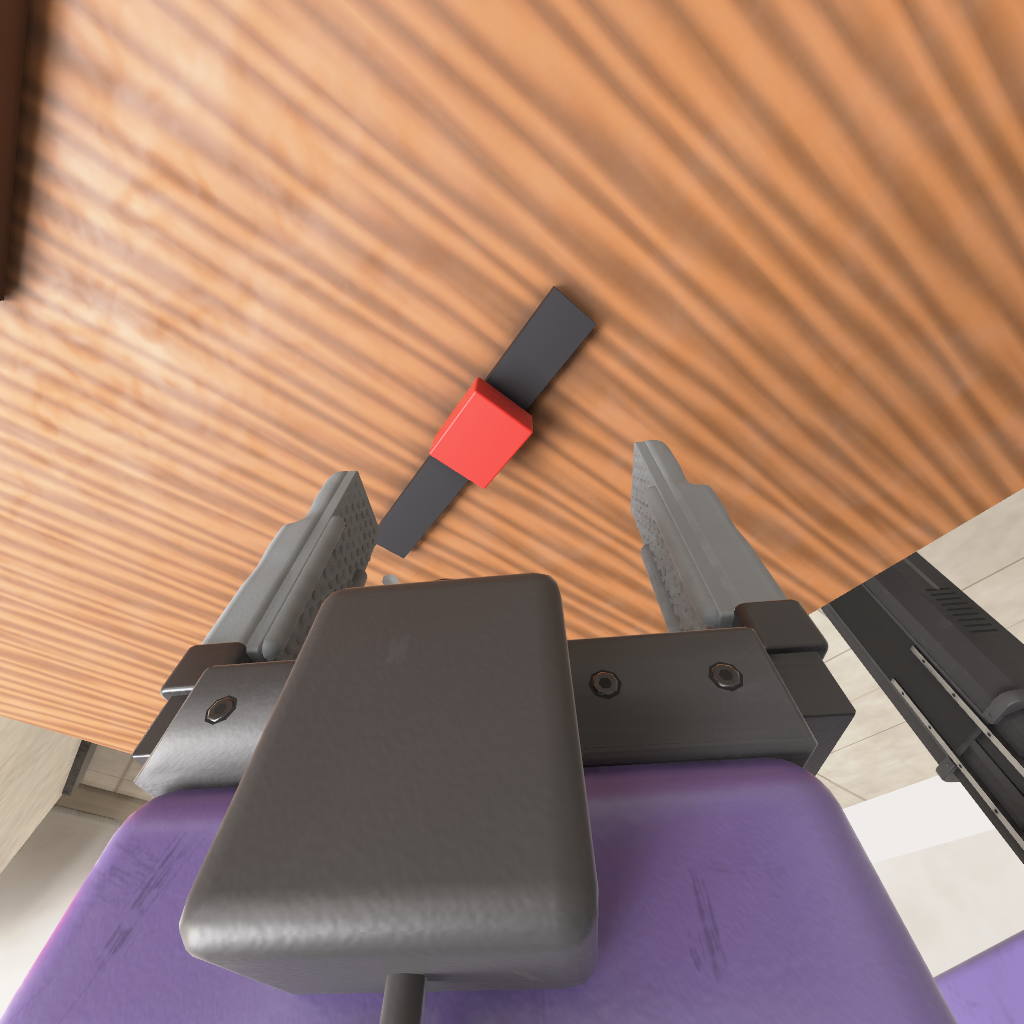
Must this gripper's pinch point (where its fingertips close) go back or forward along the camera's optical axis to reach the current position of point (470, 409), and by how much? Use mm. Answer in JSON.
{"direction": "forward", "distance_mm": 137}

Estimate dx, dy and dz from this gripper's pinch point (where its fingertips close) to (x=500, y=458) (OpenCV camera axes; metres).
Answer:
(-0.003, -0.030, 0.158)

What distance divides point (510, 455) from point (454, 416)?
0.048m

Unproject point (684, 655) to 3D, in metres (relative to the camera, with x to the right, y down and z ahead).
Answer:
(0.027, 0.022, 0.068)

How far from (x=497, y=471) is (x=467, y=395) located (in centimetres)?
5.8

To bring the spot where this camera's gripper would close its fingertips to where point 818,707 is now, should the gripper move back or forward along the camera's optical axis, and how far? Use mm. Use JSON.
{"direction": "back", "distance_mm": 88}

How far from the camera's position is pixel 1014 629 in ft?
5.631

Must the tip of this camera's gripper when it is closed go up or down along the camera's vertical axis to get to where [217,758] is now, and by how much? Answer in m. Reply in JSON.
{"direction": "down", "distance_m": 0.044}

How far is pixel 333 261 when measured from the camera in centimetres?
28.3

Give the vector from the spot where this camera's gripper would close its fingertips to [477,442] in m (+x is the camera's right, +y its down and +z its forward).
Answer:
(-0.019, -0.041, 0.151)

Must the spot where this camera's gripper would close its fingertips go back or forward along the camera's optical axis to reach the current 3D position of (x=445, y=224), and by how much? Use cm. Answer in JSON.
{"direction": "forward", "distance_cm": 11.3}

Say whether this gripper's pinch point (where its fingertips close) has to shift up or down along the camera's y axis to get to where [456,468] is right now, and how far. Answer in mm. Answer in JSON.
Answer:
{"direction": "up", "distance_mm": 24}

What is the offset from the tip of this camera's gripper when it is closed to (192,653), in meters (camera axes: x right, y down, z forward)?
(-0.062, 0.038, -0.067)

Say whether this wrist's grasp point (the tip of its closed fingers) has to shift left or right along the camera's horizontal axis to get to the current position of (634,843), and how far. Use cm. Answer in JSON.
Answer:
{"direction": "right", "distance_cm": 1.9}

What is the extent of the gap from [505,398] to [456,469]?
62mm

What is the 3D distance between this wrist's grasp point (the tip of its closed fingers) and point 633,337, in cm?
20.8

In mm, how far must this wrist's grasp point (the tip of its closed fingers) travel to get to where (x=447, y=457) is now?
166

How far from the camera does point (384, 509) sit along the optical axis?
39.3 cm

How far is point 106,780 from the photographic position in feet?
8.366

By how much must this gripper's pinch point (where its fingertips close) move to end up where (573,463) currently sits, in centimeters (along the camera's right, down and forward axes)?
(5.6, -3.2, 20.6)
